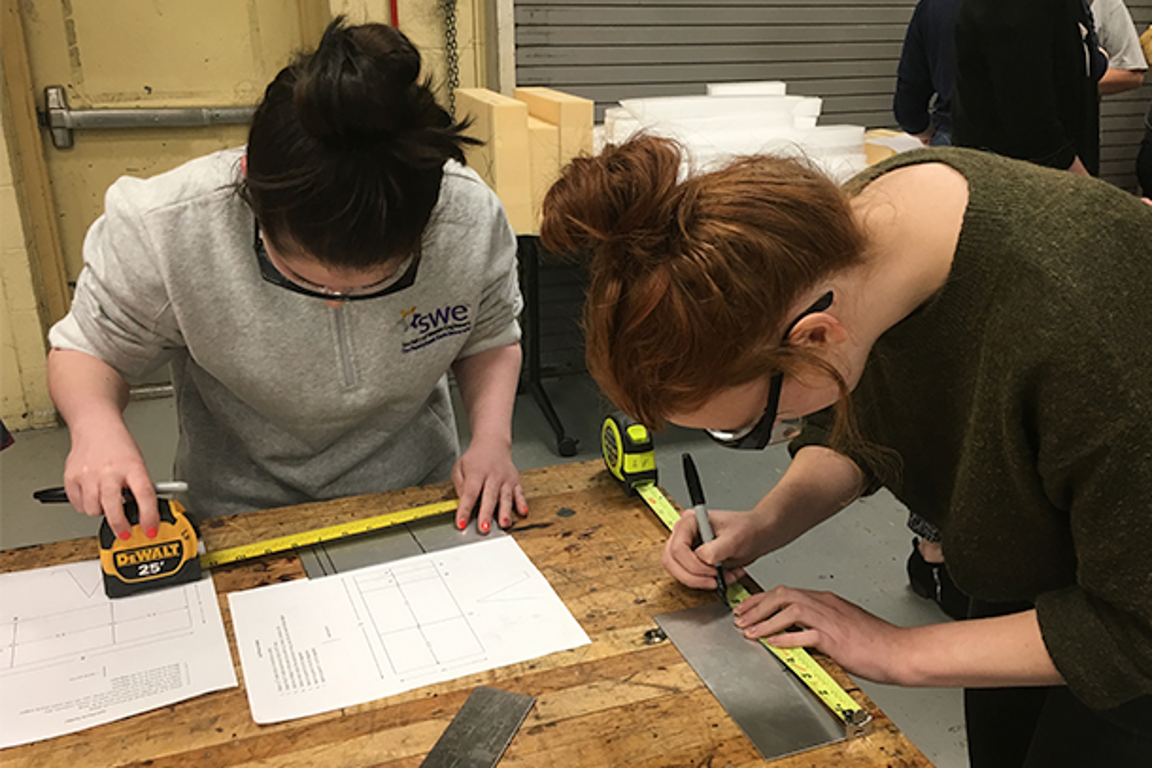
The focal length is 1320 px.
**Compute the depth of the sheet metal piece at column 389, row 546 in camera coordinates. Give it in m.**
approximately 1.198 m

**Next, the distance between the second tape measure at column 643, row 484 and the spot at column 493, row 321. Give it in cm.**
approximately 22.8 cm

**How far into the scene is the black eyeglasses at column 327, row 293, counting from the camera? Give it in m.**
approximately 1.143 m

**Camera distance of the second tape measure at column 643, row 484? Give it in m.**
approximately 1.283 m

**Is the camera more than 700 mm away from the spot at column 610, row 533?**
yep

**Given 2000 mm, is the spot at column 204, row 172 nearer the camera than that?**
yep

